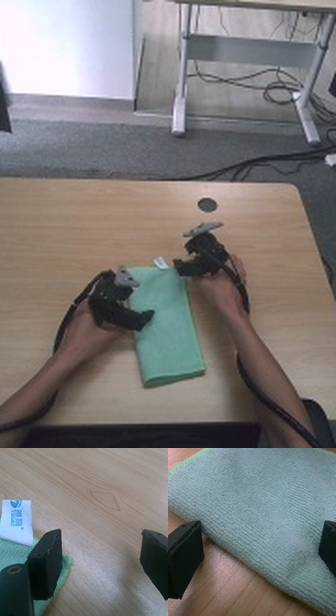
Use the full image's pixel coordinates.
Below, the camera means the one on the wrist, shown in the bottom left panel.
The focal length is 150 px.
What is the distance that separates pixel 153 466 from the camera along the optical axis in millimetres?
157

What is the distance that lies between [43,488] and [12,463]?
0.143ft

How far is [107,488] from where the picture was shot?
0.464 feet

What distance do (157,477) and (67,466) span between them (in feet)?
0.300

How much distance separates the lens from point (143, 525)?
0.127m

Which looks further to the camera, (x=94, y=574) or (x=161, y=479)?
(x=161, y=479)

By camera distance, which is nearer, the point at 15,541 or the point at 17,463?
the point at 15,541

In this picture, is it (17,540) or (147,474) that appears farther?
(147,474)

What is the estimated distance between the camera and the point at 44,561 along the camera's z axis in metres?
0.065

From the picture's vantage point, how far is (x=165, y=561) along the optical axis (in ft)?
0.229

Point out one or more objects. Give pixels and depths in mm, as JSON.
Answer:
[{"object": "label", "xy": [15, 521], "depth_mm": 110}]

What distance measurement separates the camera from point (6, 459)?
0.151m

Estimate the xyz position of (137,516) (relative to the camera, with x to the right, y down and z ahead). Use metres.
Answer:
(0.046, -0.013, 0.130)

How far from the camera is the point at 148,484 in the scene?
146 mm

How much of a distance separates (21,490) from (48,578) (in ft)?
0.320

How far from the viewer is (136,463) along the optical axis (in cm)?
15.7

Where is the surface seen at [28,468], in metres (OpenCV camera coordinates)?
(-0.053, -0.061, 0.147)
